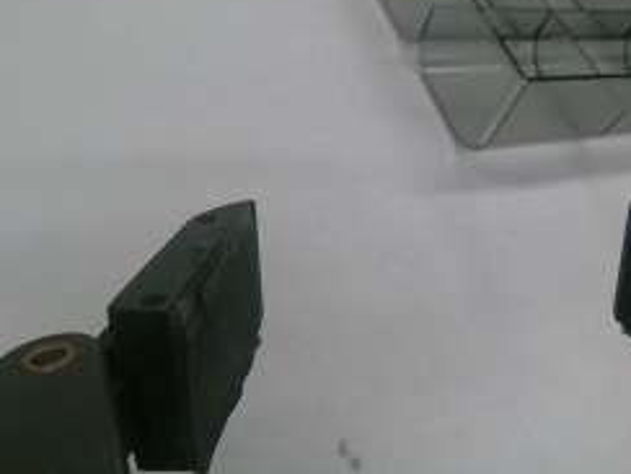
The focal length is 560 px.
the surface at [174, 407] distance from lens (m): 0.07
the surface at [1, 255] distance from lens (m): 0.16
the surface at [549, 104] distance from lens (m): 0.19
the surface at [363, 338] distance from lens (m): 0.16
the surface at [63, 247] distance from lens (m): 0.16
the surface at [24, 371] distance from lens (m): 0.07
